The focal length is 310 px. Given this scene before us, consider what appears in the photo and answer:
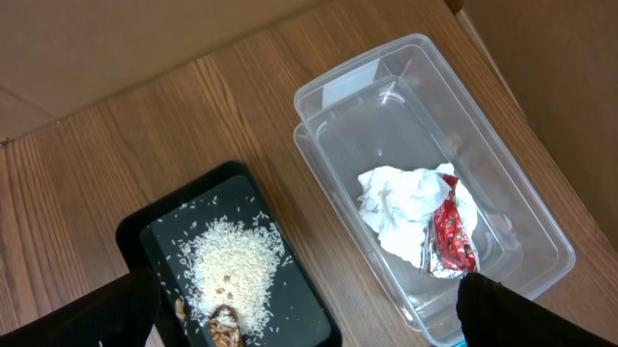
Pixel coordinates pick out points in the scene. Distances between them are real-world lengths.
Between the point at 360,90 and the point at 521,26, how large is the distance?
0.247m

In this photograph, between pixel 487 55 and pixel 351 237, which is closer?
pixel 351 237

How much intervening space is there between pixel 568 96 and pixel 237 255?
490mm

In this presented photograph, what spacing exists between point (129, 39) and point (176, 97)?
10.4cm

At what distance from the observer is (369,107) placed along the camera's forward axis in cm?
46.8

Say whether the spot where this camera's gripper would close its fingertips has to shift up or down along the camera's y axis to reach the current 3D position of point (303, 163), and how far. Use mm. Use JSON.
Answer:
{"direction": "up", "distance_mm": 50}

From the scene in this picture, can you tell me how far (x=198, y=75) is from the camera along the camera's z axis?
0.472m

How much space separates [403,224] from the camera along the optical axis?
39.9cm

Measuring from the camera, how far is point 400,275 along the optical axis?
424mm

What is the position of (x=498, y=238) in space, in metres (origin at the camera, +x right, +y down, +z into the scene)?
(0.263, 0.090, 0.436)

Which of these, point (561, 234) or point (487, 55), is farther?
point (487, 55)

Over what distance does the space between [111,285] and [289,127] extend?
1.297ft

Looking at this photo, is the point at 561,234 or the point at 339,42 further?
the point at 339,42

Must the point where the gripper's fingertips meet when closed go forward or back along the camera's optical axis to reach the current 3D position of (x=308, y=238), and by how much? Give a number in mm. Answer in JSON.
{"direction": "forward", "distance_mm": 334}

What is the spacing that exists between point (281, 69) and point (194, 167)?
195 millimetres

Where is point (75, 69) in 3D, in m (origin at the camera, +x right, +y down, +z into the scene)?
(-0.288, -0.128, 0.379)

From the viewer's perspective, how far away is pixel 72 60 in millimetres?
362

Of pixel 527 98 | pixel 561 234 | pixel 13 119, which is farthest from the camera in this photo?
pixel 527 98

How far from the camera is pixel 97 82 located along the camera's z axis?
0.417m

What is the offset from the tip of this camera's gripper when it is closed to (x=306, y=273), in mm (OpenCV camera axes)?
(-5, 98, 323)

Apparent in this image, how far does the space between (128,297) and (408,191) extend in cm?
37.2

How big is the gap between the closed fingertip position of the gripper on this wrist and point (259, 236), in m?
0.339

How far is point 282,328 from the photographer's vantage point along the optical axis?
0.403 meters

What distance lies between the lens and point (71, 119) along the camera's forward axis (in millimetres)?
454

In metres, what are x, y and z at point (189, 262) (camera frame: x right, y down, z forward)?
(-0.161, 0.117, 0.414)

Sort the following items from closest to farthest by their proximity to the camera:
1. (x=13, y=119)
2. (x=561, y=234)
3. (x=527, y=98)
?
(x=561, y=234) → (x=13, y=119) → (x=527, y=98)

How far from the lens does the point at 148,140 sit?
45.1 centimetres
